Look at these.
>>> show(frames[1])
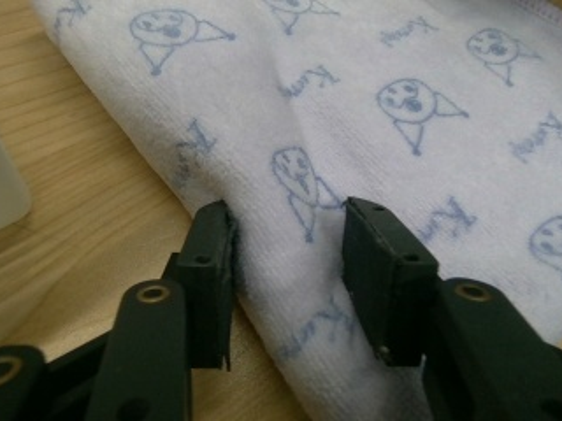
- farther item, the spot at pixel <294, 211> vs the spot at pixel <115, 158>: the spot at pixel <115, 158>
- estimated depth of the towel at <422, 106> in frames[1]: 11.9 centimeters
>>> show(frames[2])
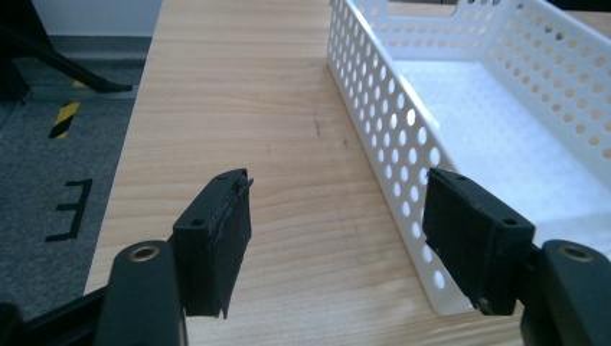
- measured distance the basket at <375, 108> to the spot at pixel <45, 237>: 86.8 centimeters
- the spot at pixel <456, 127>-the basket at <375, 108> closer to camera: the basket at <375, 108>
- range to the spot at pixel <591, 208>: 23.6 centimeters
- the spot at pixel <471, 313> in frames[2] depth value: 17.4 centimeters
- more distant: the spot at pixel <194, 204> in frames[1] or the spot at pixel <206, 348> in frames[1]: the spot at pixel <194, 204> in frames[1]
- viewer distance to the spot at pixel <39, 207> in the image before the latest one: 10.6 centimeters
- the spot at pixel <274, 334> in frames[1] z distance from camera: 8.2 centimeters
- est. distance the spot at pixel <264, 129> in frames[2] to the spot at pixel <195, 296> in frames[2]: 19.4 centimeters
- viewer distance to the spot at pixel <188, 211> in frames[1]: 11.0 centimeters
